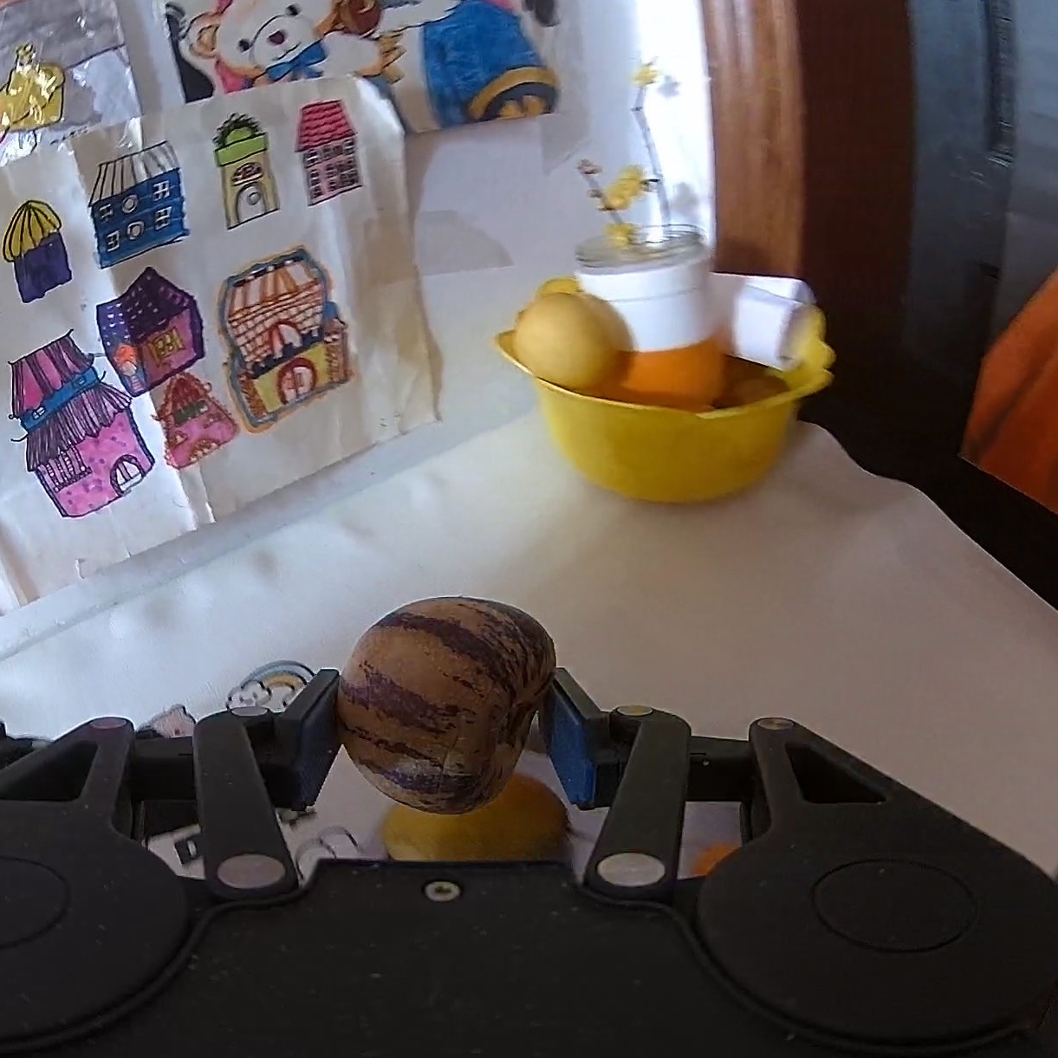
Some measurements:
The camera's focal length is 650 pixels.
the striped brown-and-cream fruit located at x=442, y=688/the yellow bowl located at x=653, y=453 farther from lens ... yellow bowl
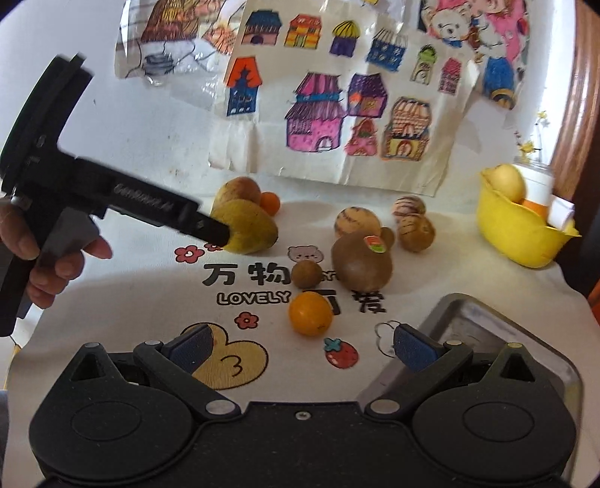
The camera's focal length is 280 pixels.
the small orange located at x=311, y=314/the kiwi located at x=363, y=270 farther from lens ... kiwi
